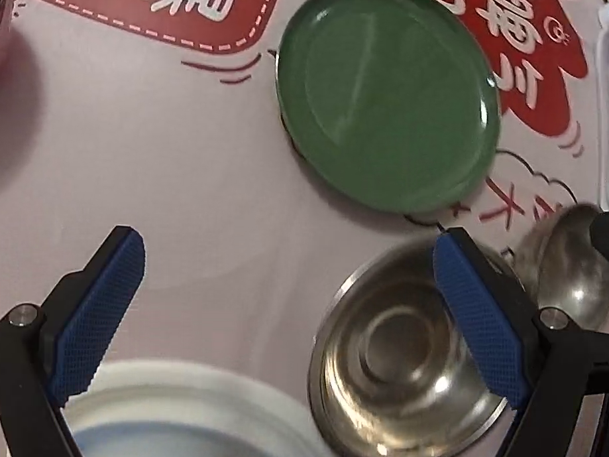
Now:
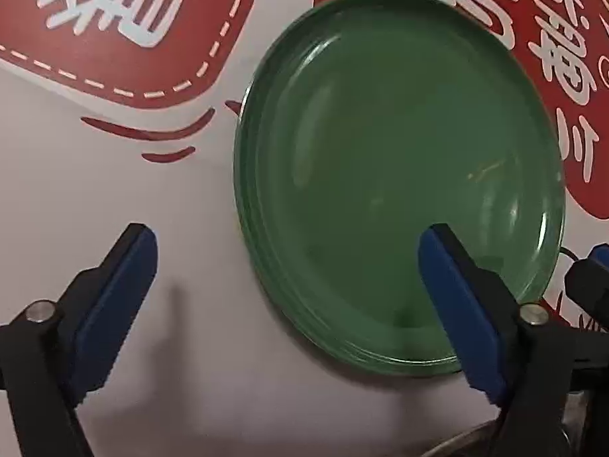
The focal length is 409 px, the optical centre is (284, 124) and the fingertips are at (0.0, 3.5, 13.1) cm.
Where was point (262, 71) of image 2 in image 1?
[289, 29]
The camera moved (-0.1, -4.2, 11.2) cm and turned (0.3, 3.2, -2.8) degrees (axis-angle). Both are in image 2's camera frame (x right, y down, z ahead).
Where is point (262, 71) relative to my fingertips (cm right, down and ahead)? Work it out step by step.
Same point in image 1: (289, 29)
Lens distortion: too large to triangulate
Estimated depth ~ 15.5 cm
Right of the camera = (x - centre x) * depth / focal length = (262 - 284) * 15.5 / 409 = -0.8 cm
Down from the camera = (y - centre y) * depth / focal length = (71 - 124) * 15.5 / 409 = -2.0 cm
From the fingertips = (right, down, depth) - fingertips = (-0.8, -2.0, 15.5) - (0.0, 3.5, 13.1) = (-0.8, -5.5, 2.4) cm
Would closing now pinch that exact spot? no
